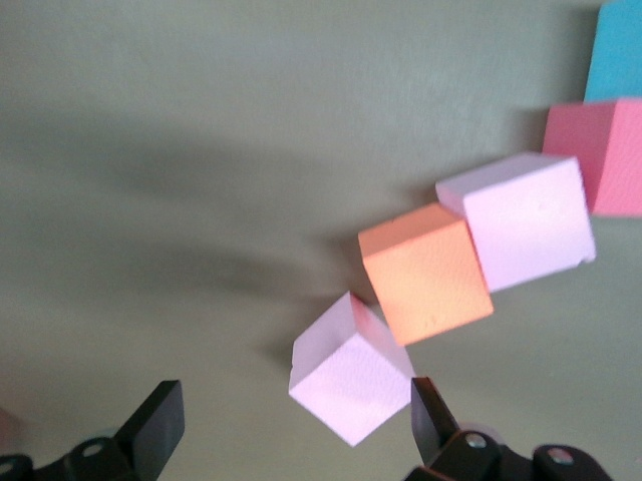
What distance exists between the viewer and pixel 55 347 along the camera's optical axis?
30.2 cm

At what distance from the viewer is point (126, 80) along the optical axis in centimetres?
24.9

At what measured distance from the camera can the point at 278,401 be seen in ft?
1.026

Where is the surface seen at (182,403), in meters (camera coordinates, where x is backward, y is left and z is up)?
(-0.149, 0.055, -0.062)

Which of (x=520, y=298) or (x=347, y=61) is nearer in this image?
(x=347, y=61)

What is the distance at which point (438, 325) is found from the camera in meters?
0.230

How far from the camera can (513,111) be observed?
25.2 centimetres

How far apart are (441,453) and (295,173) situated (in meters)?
0.200

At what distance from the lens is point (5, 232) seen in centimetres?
27.8

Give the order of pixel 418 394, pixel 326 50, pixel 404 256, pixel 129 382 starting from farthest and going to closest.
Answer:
pixel 129 382 → pixel 326 50 → pixel 404 256 → pixel 418 394

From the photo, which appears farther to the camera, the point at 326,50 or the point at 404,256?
the point at 326,50

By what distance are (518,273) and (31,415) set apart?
0.388 meters

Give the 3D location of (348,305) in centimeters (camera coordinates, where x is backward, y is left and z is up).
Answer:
(-26.7, -1.7, -4.3)

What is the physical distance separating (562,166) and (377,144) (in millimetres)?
109

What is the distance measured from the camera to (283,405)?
314 mm

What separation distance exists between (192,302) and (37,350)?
13.4 cm

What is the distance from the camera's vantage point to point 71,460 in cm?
9.8
